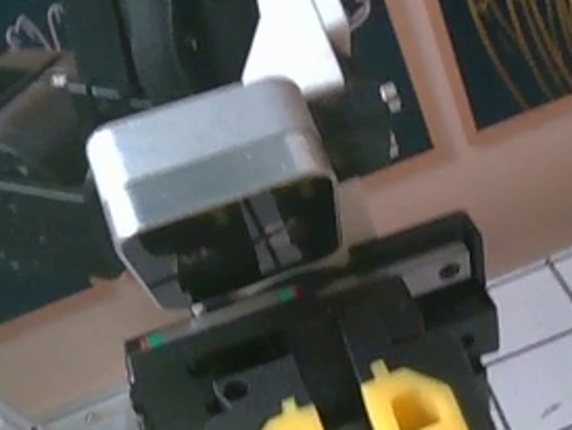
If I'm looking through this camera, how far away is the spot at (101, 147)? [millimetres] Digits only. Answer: 156
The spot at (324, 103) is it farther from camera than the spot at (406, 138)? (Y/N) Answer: N
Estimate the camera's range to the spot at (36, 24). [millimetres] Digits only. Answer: 705
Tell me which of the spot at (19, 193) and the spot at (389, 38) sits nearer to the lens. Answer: spot at (19, 193)
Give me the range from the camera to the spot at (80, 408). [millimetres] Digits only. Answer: 853
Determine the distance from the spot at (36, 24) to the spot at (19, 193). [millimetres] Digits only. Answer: 463
